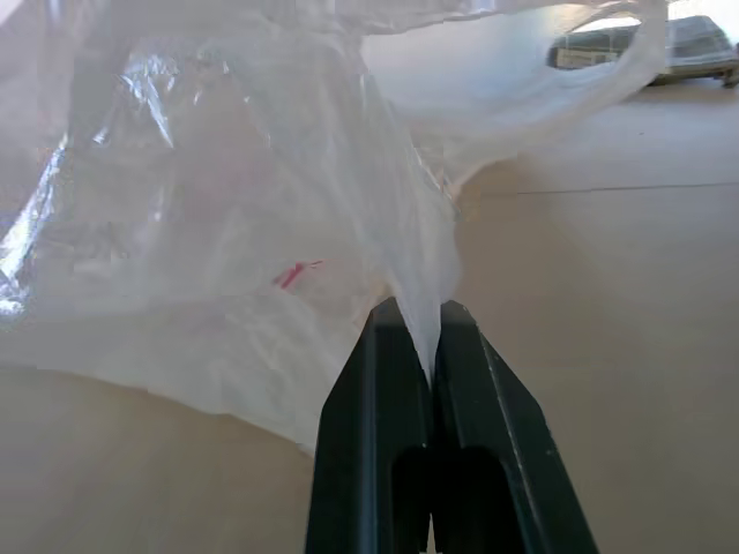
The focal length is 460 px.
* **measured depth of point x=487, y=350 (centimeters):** 7.1
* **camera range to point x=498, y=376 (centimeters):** 6.7
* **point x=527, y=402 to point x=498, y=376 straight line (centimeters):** 0.5
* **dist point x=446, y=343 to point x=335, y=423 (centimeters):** 2.2
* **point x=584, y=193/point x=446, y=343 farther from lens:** point x=584, y=193
